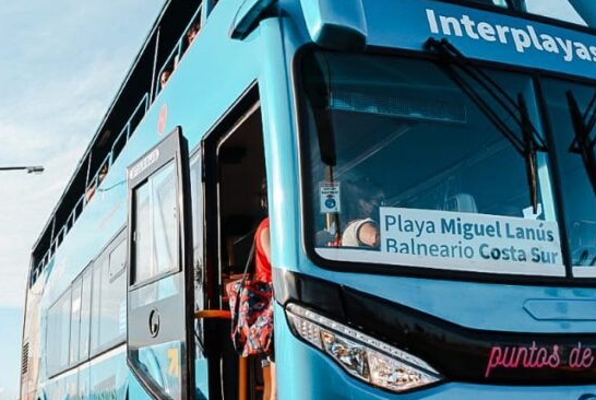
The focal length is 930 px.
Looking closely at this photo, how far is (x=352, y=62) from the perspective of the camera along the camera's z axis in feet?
16.7

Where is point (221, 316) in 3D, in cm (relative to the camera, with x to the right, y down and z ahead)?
(-49, 74, 598)

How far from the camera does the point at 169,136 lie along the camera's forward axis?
6.73 metres

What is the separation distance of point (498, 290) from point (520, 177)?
2.39ft

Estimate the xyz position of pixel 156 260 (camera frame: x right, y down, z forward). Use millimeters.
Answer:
(-1027, 440, 6777)

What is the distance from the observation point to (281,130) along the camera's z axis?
4975 millimetres

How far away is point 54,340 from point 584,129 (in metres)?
10.1

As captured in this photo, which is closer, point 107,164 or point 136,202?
point 136,202

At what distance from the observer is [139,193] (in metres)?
7.45

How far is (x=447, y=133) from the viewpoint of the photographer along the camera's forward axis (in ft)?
17.1

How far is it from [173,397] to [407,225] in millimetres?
2375

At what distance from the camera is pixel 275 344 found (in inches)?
191

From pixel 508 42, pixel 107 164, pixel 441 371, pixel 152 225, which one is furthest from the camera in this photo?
pixel 107 164

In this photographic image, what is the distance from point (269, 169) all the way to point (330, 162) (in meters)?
0.34

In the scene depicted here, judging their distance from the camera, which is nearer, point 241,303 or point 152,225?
point 241,303

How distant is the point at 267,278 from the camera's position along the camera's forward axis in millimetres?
5577

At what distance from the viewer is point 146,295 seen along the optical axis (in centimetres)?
696

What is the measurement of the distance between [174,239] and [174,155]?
63cm

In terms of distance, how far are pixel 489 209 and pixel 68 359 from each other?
27.0ft

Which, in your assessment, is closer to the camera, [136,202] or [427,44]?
[427,44]

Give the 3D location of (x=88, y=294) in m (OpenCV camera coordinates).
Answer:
(-2.36, 1.06, 10.51)

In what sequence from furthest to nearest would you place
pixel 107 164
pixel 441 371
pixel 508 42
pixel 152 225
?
1. pixel 107 164
2. pixel 152 225
3. pixel 508 42
4. pixel 441 371

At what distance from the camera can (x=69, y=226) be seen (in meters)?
13.6
